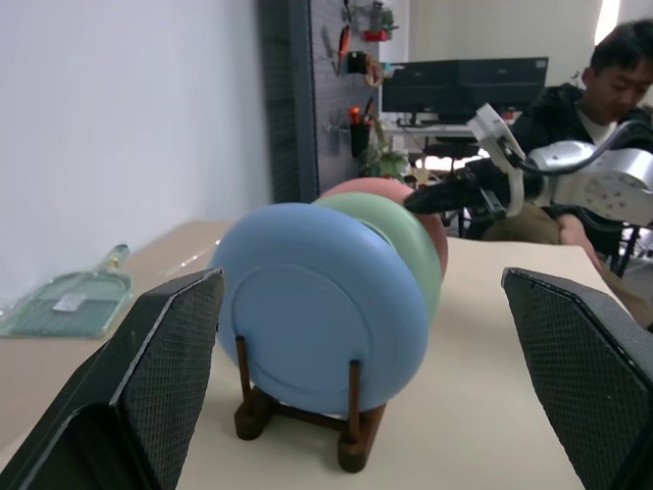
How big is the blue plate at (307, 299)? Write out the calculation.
Physical span ≈ 16.5 cm
Edges: (235, 227), (398, 391)
Span in pixels = √((398 − 235)² + (391 − 227)²) = 231 px
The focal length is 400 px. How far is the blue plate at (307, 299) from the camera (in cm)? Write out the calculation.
Depth = focal length × physical span / span in pixels = 400 × 16.5 / 231 = 28.6 cm
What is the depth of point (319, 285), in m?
0.274
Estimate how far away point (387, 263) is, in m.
0.259
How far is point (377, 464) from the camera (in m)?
0.318
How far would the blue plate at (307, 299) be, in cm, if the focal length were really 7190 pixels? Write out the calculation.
Depth = focal length × physical span / span in pixels = 7190 × 16.5 / 231 = 513.6 cm
